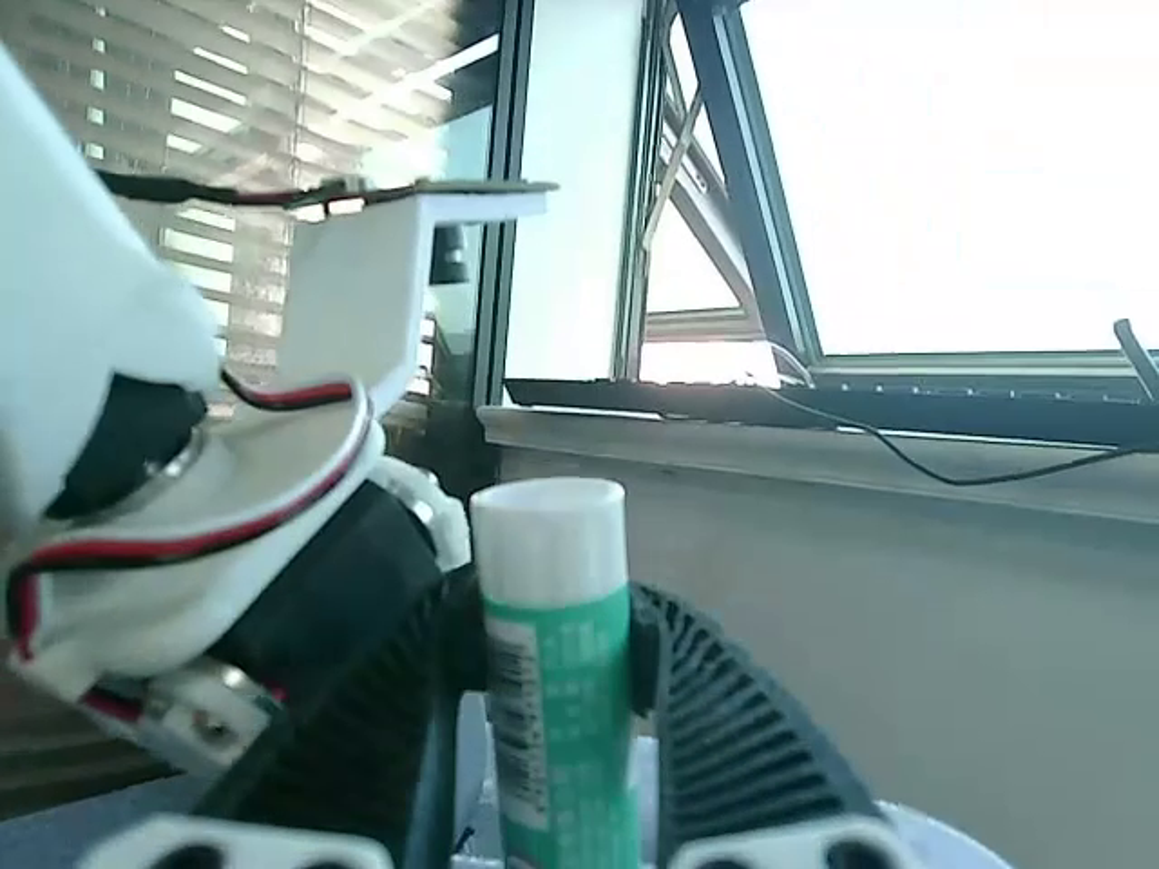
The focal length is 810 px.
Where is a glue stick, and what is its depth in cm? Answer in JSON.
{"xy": [549, 534], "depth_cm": 10.4}
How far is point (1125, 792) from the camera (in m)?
0.361
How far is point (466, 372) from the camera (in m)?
0.748
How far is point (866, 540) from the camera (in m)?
0.452
